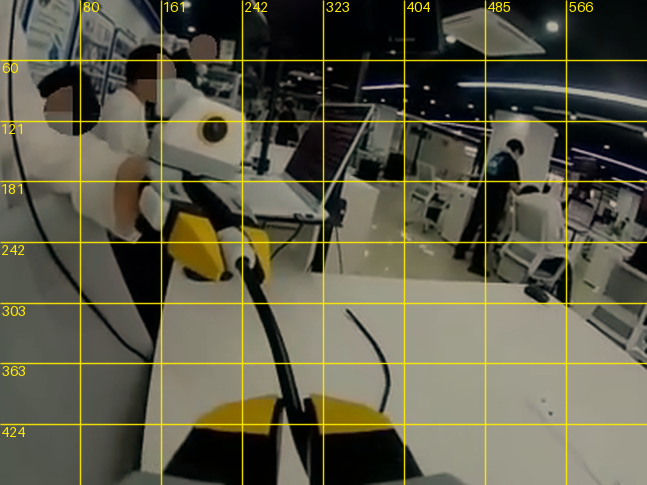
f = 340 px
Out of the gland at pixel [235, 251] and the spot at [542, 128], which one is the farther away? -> I'd go with the spot at [542, 128].
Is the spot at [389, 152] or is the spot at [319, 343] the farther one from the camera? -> The spot at [389, 152] is farther.
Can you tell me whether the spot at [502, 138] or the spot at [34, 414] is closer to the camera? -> Should be the spot at [34, 414].
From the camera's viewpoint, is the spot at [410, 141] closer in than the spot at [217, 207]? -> no
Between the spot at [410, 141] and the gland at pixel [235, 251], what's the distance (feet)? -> They're about 19.1 ft apart.
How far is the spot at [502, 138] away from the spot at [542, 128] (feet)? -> Best guess: 2.7 ft.
